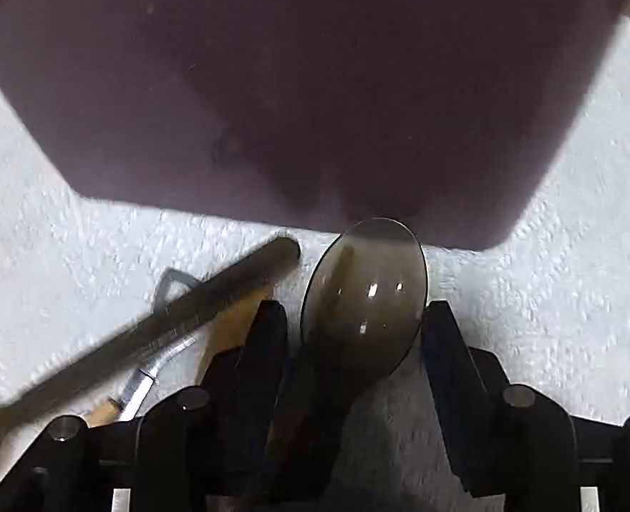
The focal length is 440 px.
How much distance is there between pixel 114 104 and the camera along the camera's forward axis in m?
0.107

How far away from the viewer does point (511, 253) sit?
133 mm

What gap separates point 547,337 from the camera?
0.389 ft

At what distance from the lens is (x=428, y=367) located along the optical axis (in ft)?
0.333

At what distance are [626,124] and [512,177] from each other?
109mm

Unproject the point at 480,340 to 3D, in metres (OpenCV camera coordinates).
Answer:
(0.048, 0.026, 0.122)

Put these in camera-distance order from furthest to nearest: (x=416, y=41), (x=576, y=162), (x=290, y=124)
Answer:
(x=576, y=162)
(x=290, y=124)
(x=416, y=41)

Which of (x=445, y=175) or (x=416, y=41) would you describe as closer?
(x=416, y=41)

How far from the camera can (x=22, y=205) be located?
0.530 ft

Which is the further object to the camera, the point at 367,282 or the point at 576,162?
the point at 576,162

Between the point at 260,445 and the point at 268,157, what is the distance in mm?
72

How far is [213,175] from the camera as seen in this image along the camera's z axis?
12.8 centimetres

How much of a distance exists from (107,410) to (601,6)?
0.159 metres

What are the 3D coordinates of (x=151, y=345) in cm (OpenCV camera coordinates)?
(-5.1, 2.9, 12.9)

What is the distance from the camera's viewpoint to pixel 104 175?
5.63 inches

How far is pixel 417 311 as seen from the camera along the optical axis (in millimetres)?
114

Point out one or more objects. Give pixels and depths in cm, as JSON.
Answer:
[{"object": "box", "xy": [298, 60], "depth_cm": 8.3}]

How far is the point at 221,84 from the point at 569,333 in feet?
0.396
